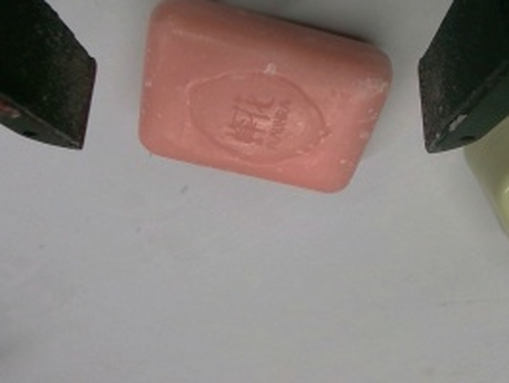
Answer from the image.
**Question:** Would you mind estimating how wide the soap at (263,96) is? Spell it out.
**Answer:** Fifty-two millimetres.

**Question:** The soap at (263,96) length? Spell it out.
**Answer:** Seventy-four millimetres.

